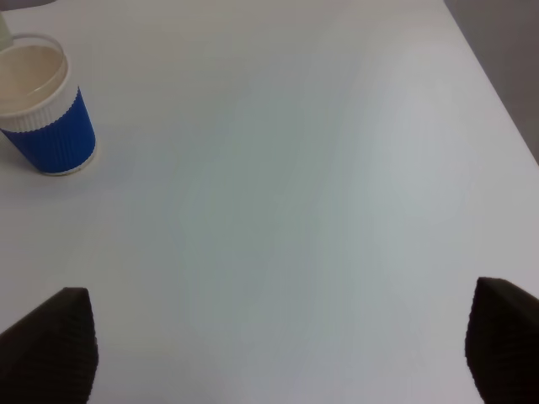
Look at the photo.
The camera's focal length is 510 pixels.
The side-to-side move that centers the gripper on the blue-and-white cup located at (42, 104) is 17cm left.
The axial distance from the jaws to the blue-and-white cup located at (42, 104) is 28cm.
